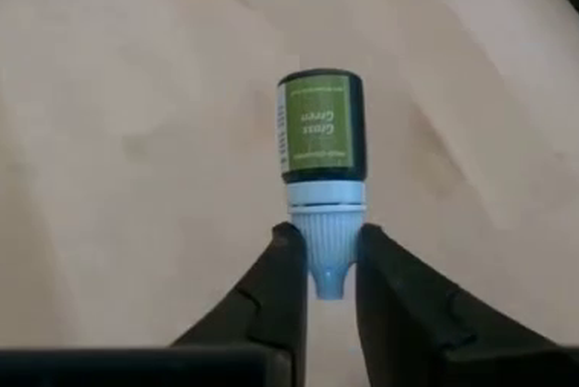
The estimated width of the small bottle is 1.6 cm.
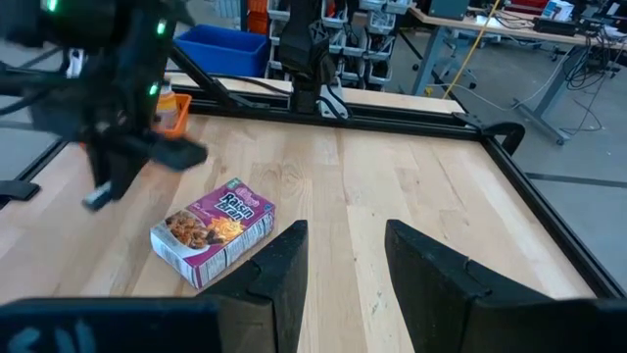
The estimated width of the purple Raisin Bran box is 8.0 cm.
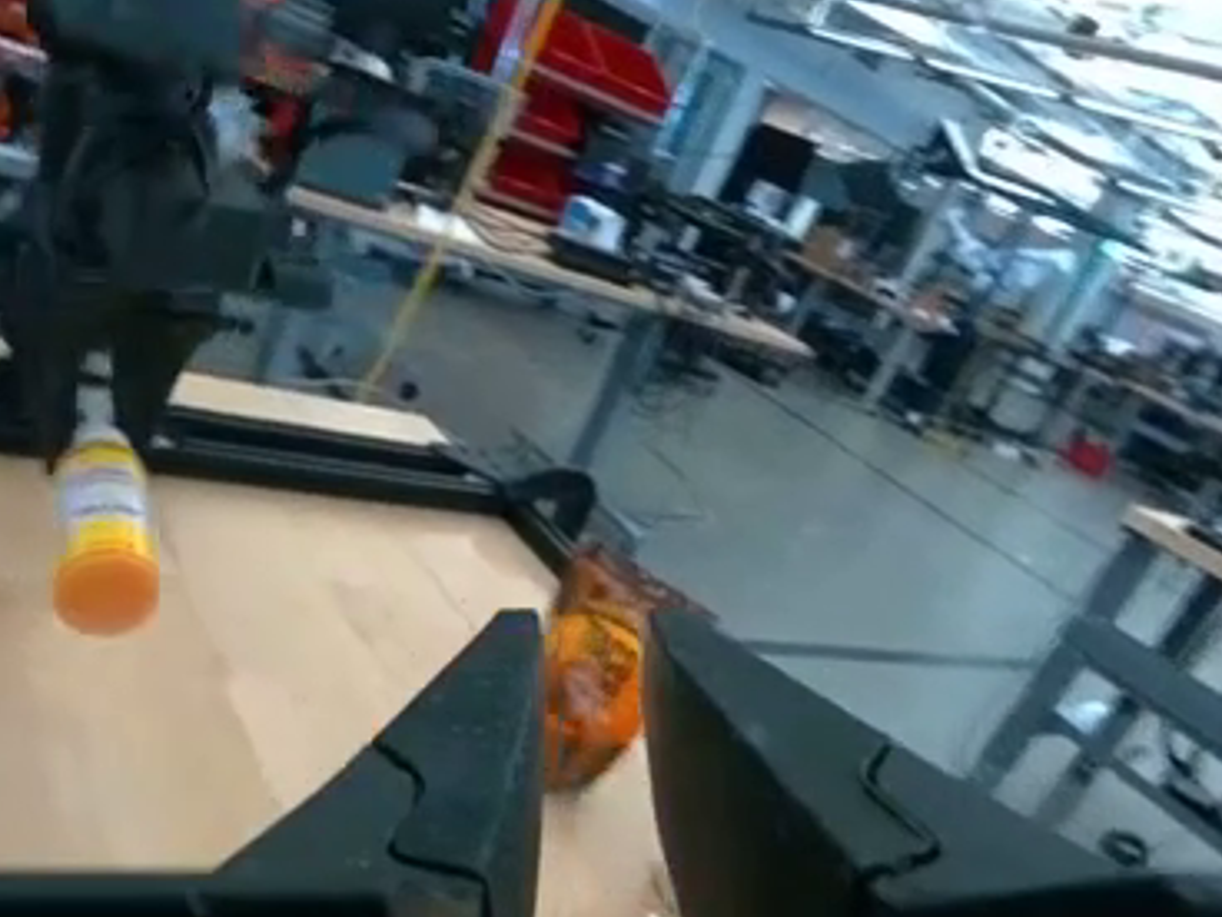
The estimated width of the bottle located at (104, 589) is 2.9 cm.
